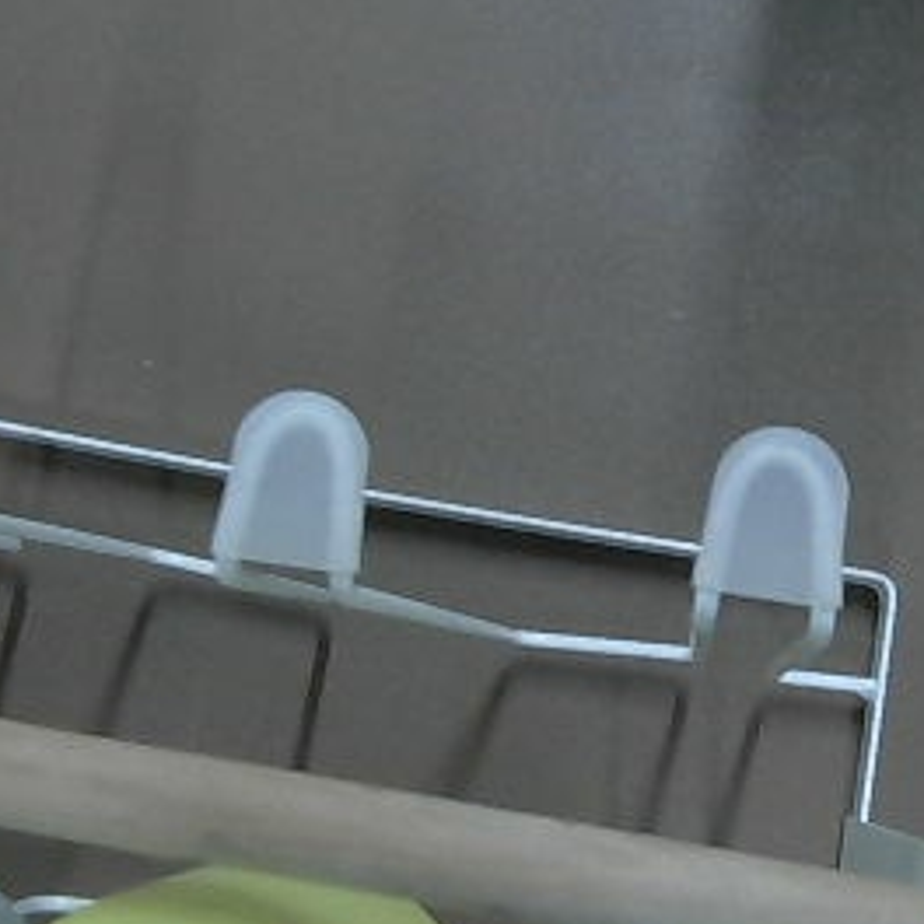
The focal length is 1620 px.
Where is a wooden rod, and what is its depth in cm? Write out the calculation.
Position in the image: (778, 915)
Opposite edges: (245, 864), (263, 767)
Apparent size = √((263 − 245)² + (864 − 767)²) = 99 px
Actual size ≈ 1.2 cm
Depth = focal length × actual size ÷ apparent size = 1620 × 1.2 ÷ 99 = 19.6 cm
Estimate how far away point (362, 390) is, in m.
0.389
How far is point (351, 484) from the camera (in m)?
0.226
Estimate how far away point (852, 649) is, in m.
0.381
